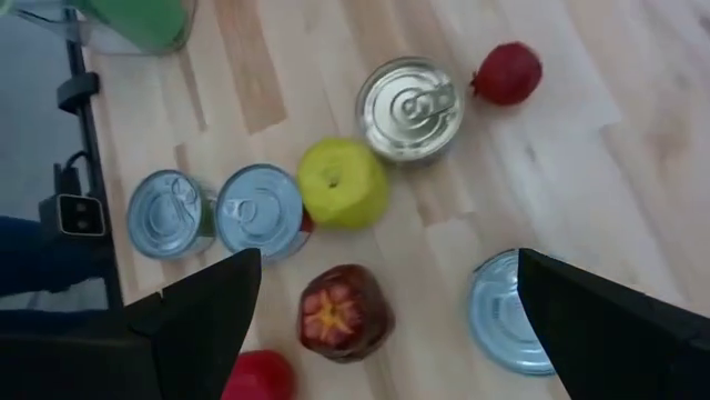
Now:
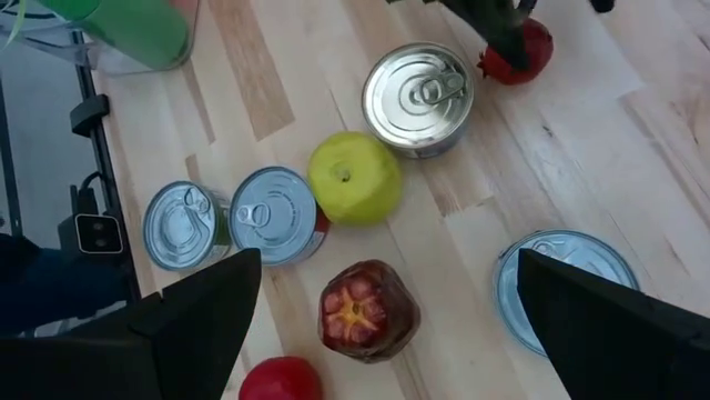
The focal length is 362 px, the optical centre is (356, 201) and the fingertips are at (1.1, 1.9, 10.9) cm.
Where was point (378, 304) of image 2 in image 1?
[356, 309]
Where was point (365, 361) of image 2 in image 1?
[339, 361]
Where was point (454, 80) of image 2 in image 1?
[446, 96]
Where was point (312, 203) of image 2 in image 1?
[299, 204]
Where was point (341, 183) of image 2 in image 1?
[329, 188]
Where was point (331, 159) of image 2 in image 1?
[321, 163]
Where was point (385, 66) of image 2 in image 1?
[381, 75]
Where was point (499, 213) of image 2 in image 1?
[477, 228]
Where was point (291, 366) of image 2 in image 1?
[266, 360]
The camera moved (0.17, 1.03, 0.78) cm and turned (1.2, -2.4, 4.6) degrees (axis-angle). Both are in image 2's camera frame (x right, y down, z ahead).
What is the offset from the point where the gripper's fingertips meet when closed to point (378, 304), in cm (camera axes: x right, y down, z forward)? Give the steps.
Same point in image 1: (356, 309)
Lens distortion: small
Without the rotation = (356, 309) rotated by (-1.2, 2.4, -4.6) degrees = (380, 316)
Parallax in y = 316 - 304 = 12 px
Pixels from centre = 316 - 201 = 115 px
Depth = (focal length · move down - pixels from centre · move ahead) / parallax = (362 · 1.03 - 115 · 0.78) / 12 = (372.86 - 89.7) / 12 = 283.16 / 12 = 23.6 cm
Right of the camera = (x - centre x) · depth / focal length = (378 - 356) · 23.6 / 362 = 1.4 cm
Down from the camera = (y - centre y) · depth / focal length = (304 - 201) · 23.6 / 362 = 6.7 cm
Offset = (right, down, depth) - fingertips = (1.4, 6.7, 23.6) - (1.1, 1.9, 10.9) = (0.3, 4.8, 12.7) cm
Is that point where the fingertips would close? no
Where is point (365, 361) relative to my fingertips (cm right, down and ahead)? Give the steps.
Same point in image 1: (339, 361)
Lens distortion: small
Without the rotation = (339, 361) rotated by (-1.2, 2.4, -4.6) degrees = (367, 370)
Parallax in y = 370 - 361 = 9 px, too small to triangulate
Depth ≈ 24.9 cm
Right of the camera = (x - centre x) · depth / focal length = (365 - 356) · 24.9 / 362 = 0.6 cm
Down from the camera = (y - centre y) · depth / focal length = (361 - 201) · 24.9 / 362 = 11.0 cm
Offset = (right, down, depth) - fingertips = (0.6, 11.0, 24.9) - (1.1, 1.9, 10.9) = (-0.5, 9.1, 14.0) cm
Is that point where the fingertips would close? no
